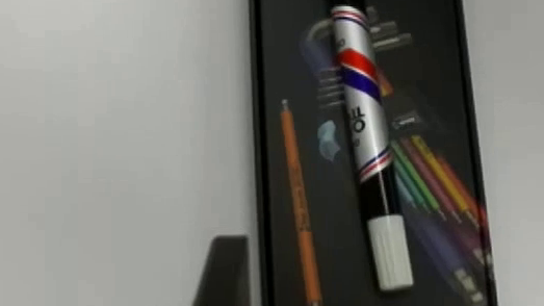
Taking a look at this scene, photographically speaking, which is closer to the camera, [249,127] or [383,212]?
[383,212]

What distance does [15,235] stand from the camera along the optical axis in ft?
1.131

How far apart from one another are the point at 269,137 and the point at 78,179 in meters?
0.093

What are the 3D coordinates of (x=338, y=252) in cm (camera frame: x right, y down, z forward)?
(2.8, 4.1, 31.3)

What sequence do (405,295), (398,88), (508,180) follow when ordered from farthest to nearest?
(508,180)
(398,88)
(405,295)

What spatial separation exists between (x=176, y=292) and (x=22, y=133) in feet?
0.337

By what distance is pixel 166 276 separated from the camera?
0.341 m

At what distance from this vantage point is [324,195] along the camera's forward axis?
1.048 feet

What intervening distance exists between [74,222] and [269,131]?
0.323 feet

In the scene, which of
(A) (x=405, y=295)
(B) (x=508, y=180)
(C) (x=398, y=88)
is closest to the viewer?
(A) (x=405, y=295)

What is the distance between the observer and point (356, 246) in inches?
12.34

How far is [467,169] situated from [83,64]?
0.608 ft

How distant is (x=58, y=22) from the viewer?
1.230 feet

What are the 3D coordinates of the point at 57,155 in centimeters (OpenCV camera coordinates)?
(-9.8, 0.1, 35.6)

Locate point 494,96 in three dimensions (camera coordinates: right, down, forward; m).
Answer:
(0.109, -0.028, 0.368)

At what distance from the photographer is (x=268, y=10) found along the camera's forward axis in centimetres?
34.3

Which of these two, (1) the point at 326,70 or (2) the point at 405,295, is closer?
(2) the point at 405,295

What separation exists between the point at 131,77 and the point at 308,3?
0.092 meters

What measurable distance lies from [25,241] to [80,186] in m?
0.034

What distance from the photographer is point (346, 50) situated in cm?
33.3

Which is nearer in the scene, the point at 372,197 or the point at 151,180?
the point at 372,197

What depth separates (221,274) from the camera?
137 millimetres

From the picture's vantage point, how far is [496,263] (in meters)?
0.345
